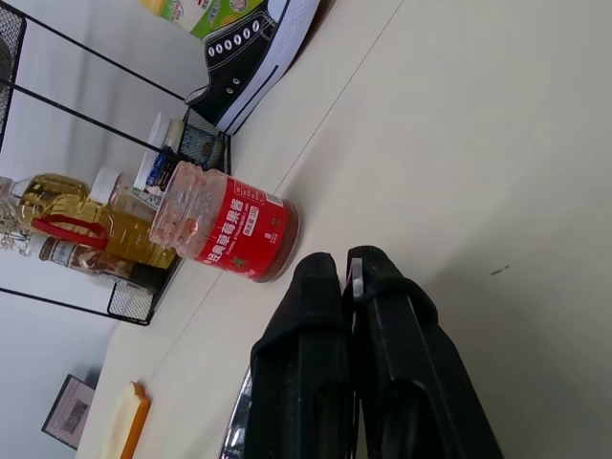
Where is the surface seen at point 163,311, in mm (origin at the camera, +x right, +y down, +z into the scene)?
(-191, 110, 519)

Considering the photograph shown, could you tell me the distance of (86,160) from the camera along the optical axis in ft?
2.102

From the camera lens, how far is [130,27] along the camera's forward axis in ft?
1.746

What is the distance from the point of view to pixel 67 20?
0.517 meters

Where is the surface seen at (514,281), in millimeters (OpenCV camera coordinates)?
(60, 14, 104)

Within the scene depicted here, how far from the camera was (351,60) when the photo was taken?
268 mm

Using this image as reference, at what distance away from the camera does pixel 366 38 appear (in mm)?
260

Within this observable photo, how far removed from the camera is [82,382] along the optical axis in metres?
0.975

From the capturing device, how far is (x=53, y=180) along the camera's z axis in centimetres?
51.3

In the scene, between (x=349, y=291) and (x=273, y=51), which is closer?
(x=349, y=291)

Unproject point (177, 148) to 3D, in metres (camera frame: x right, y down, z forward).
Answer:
(-0.158, -0.106, 0.479)

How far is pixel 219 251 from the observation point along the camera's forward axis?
0.221 meters

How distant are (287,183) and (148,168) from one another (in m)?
0.277

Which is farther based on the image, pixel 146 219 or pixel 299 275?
pixel 146 219

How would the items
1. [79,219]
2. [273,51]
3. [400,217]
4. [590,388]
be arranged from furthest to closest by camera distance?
1. [79,219]
2. [273,51]
3. [400,217]
4. [590,388]

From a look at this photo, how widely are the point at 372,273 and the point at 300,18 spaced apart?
33.4cm

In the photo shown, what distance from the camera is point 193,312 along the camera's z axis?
392 mm

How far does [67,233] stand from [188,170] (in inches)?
15.33

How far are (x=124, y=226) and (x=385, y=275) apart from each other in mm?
533

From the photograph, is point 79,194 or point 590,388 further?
point 79,194

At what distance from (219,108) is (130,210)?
0.186 m

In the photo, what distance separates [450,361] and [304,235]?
175 mm

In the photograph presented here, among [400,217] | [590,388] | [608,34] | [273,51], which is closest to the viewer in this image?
[590,388]
